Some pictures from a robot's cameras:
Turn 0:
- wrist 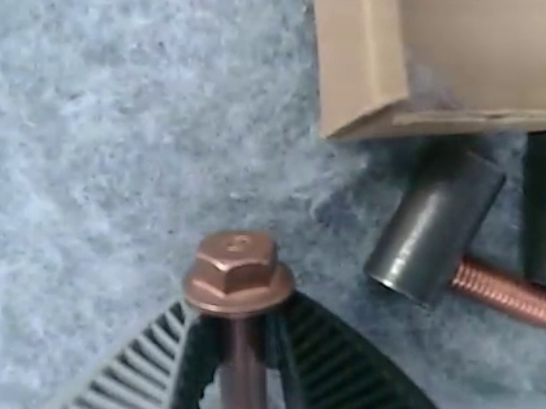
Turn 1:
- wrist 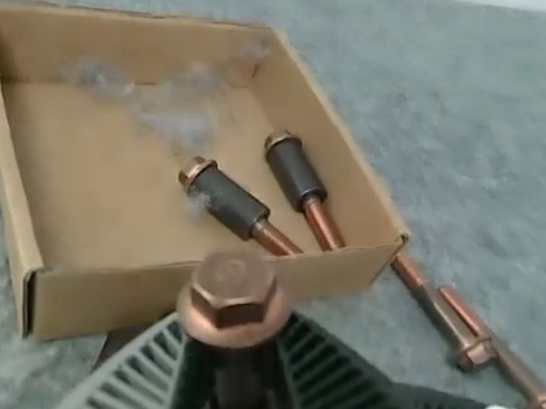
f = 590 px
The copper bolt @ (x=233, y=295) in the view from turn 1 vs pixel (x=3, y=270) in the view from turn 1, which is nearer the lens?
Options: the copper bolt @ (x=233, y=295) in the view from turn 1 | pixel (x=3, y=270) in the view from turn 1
the copper bolt @ (x=233, y=295) in the view from turn 1
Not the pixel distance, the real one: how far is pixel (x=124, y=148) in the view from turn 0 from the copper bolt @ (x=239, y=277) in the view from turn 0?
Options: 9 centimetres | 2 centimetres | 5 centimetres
5 centimetres
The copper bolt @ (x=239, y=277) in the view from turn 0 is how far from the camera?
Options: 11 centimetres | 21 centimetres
11 centimetres
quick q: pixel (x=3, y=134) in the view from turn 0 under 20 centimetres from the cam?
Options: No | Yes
Yes
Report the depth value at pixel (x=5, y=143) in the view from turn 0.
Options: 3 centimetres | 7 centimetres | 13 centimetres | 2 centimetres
13 centimetres
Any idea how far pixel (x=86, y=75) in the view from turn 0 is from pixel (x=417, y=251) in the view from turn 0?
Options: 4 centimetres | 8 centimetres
8 centimetres
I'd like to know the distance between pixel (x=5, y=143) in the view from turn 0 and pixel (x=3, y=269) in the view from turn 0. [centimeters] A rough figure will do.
3 centimetres
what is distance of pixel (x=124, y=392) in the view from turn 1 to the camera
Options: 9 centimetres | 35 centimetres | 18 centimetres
9 centimetres
